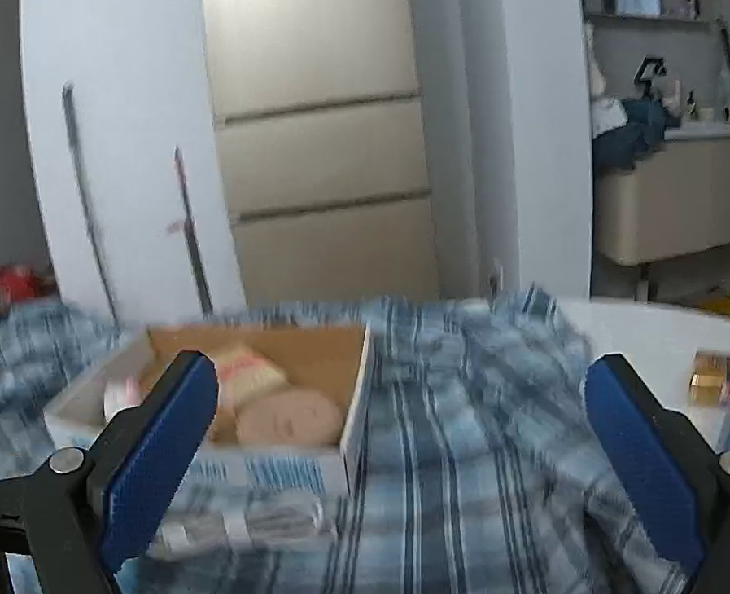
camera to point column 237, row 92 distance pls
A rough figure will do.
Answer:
Its depth is about 44 inches.
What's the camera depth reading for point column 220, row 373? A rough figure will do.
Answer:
About 17 inches.
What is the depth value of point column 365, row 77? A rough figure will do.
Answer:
It's about 44 inches away.
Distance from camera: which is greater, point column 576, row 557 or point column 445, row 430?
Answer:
Point column 445, row 430 is further.
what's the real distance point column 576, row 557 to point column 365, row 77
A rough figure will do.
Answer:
About 45 inches, straight-line.
